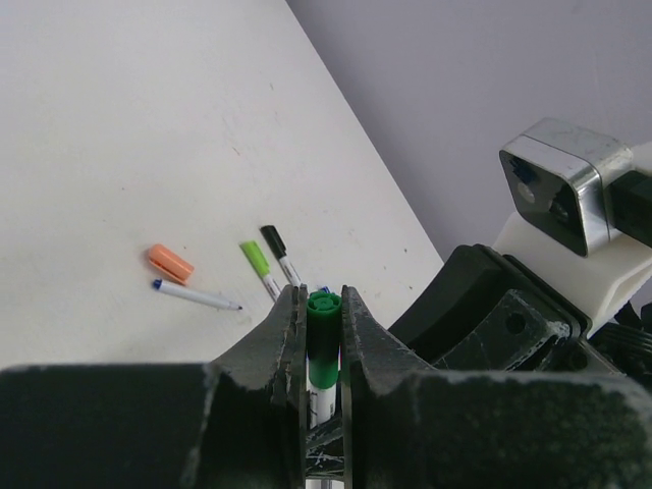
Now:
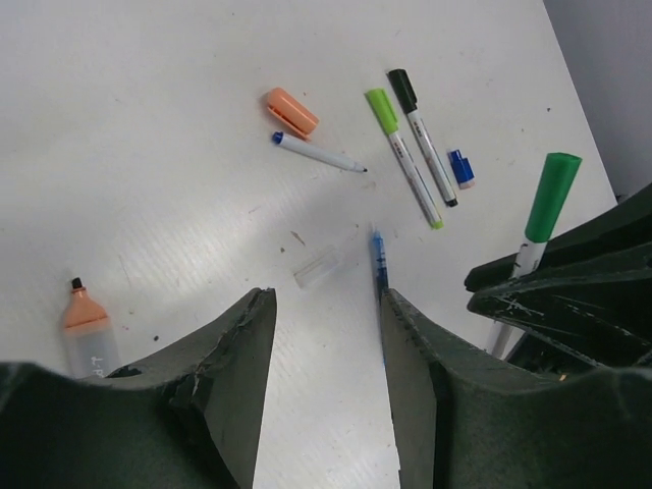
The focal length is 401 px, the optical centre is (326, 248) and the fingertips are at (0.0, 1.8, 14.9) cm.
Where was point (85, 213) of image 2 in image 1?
out of view
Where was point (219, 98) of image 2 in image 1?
[103, 253]
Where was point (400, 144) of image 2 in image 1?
[272, 284]
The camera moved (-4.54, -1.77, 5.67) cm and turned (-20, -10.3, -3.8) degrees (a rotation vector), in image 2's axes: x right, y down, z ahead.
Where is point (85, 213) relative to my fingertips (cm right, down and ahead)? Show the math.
Same point in image 1: out of view, so can't triangulate
Depth ~ 23.6 cm
Right of the camera ~ -14.4 cm
Down from the camera ~ -2.1 cm
From the fingertips = (right, down, depth) - fingertips = (-14.4, -2.1, 23.6) - (0.0, 1.8, 14.9) = (-14.4, -3.9, 8.7) cm
Would the fingertips close on that exact spot? no
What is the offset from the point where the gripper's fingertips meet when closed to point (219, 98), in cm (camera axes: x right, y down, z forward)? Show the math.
Same point in image 1: (103, 253)
Lens distortion: small
With the camera's turn undone = (103, 253) rotated by (20, 10.3, 3.8) degrees = (184, 100)
Parallax in x = 184 - 219 = -35 px
Pixels from centre = 184 - 326 = -142 px
Depth = (focal length * move right - pixels from centre * move ahead) / parallax = (401 * (-4.54) - (-142) * 5.67) / (-35) = (-1820.54 - (-805.14)) / (-35) = -1015.4 / (-35) = 29.0 cm
Right of the camera = (x - centre x) * depth / focal length = (219 - 326) * 29.0 / 401 = -7.7 cm
Down from the camera = (y - centre y) * depth / focal length = (98 - 248) * 29.0 / 401 = -10.8 cm
From the fingertips = (right, down, depth) - fingertips = (-7.7, -10.8, 29.0) - (0.0, 1.8, 14.9) = (-7.7, -12.6, 14.1) cm
Would the fingertips close on that exact spot? no
